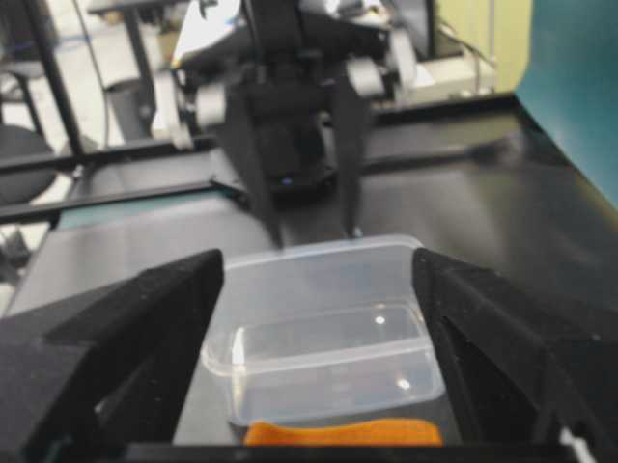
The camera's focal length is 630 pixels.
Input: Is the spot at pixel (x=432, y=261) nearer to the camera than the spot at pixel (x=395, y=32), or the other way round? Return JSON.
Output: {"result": "spot at pixel (x=432, y=261)"}
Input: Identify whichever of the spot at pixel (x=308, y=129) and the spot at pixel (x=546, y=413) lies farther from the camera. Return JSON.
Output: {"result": "spot at pixel (x=308, y=129)"}
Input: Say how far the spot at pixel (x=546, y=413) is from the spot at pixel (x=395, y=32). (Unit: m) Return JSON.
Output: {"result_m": 0.315}
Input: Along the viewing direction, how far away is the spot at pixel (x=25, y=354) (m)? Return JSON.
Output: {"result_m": 0.081}
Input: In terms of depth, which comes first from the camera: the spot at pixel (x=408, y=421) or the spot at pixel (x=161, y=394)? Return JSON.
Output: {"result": "spot at pixel (x=161, y=394)"}
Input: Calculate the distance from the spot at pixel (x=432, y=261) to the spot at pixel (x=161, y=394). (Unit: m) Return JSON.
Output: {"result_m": 0.063}
